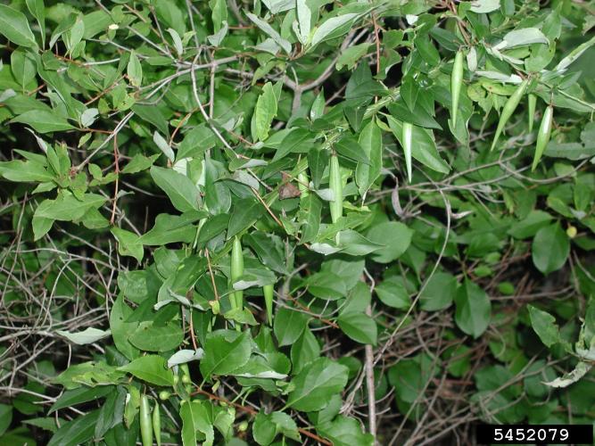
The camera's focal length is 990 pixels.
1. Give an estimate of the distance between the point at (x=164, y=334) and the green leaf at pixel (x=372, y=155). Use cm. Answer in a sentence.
A straight line from the point at (x=164, y=334) to the green leaf at pixel (x=372, y=155) would be 21.4 centimetres long.
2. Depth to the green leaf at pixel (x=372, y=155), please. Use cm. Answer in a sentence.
The range from the camera to the green leaf at pixel (x=372, y=155) is 77.5 centimetres.
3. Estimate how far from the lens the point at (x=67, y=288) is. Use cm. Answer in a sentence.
Relative to the camera, the point at (x=67, y=288) sits at a depth of 103.8 centimetres.
